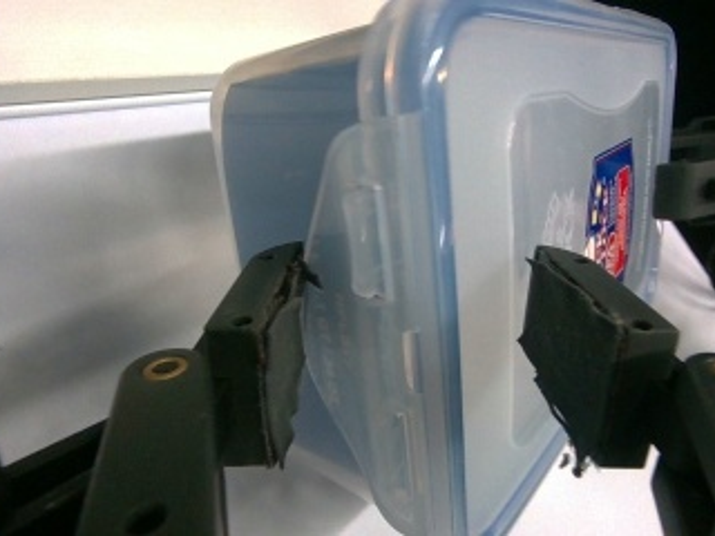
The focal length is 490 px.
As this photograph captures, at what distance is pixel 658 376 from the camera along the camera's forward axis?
6.9 cm

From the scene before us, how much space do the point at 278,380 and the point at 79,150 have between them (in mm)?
120

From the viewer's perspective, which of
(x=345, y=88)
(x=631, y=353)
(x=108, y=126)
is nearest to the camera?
(x=631, y=353)

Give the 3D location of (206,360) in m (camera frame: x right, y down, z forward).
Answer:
(-0.023, 0.014, 0.075)

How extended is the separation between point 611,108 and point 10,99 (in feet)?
0.65

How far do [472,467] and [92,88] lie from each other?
162 mm

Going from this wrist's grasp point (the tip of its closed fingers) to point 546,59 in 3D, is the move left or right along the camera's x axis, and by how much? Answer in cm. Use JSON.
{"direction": "right", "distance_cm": 3.4}

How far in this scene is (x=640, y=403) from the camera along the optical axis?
0.07 metres

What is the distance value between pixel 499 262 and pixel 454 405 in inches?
1.30

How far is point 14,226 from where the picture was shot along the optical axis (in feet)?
0.45

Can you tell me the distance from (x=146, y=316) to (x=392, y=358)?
0.09m

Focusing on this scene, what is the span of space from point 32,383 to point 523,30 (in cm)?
14.3

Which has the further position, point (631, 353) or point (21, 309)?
point (21, 309)

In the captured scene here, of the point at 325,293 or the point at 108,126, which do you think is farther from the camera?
the point at 108,126

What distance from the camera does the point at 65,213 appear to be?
0.480 ft

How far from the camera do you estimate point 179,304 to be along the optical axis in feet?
0.50

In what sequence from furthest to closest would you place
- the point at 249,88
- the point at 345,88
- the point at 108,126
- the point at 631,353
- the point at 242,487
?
1. the point at 108,126
2. the point at 242,487
3. the point at 249,88
4. the point at 345,88
5. the point at 631,353

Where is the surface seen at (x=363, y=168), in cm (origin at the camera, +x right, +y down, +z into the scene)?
(0.1, -1.8, 8.9)

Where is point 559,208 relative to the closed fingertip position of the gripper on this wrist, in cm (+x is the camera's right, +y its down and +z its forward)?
(5.1, -2.1, 4.1)

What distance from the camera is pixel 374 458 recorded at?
11.3cm

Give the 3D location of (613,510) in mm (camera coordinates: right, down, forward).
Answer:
(124, 118, 230)

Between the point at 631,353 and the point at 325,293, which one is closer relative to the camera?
the point at 631,353

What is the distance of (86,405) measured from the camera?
0.419 feet

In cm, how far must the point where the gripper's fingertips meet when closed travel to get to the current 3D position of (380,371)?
2.4

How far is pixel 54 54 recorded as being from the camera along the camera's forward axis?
15.3cm

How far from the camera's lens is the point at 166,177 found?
0.17 m

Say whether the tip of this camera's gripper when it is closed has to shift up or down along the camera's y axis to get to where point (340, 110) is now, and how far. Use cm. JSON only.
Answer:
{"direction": "up", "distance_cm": 3.3}
